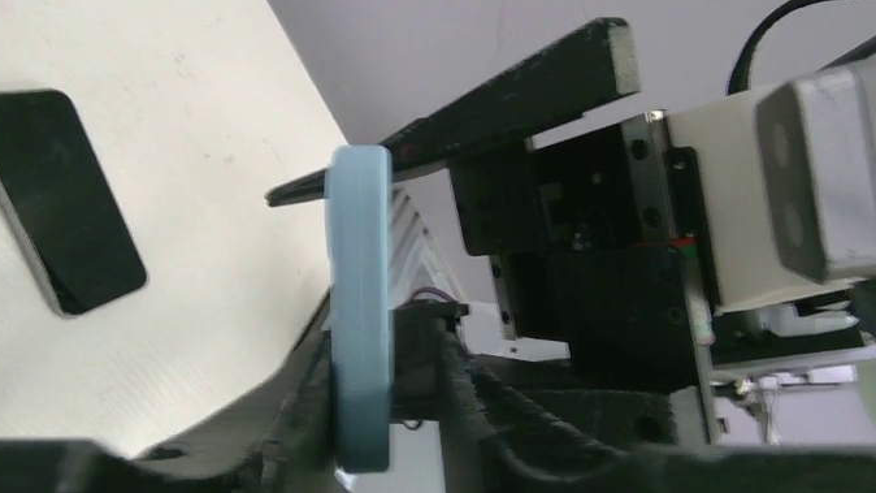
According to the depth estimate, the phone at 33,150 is 14 inches from the camera.
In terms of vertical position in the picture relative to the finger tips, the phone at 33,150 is further up.
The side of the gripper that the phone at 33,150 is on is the left.
